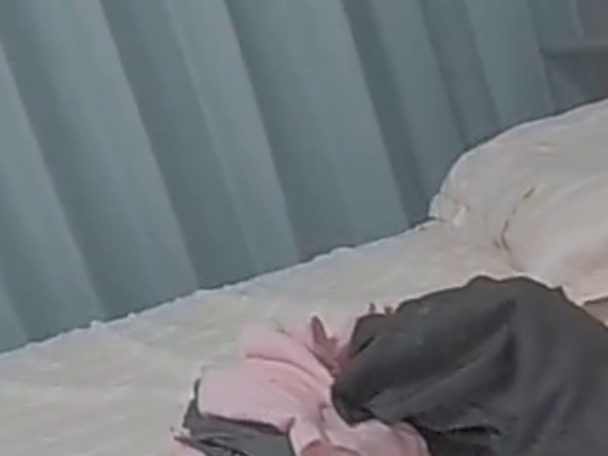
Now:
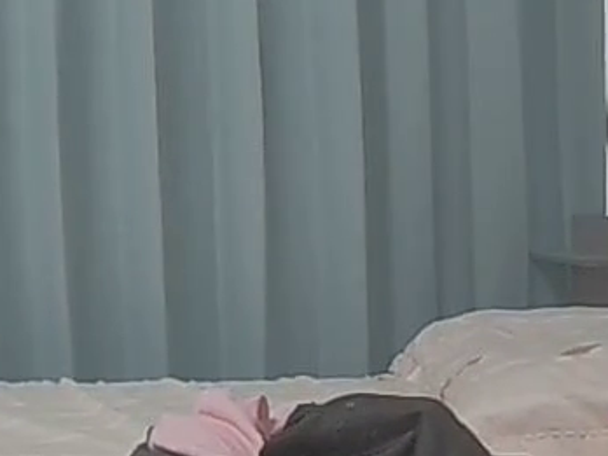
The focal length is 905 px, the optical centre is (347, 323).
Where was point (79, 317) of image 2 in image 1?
[90, 250]
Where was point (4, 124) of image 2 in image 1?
out of view
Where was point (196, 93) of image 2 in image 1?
out of view
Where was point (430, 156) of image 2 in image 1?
out of view
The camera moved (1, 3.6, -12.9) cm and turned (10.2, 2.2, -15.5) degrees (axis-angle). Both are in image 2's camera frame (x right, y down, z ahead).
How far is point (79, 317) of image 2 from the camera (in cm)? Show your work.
In image 1: (90, 250)
Lens distortion: too large to triangulate
Depth ~ 181.0 cm
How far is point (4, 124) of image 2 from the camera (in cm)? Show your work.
In image 1: out of view, so can't triangulate
Depth ~ 176.6 cm
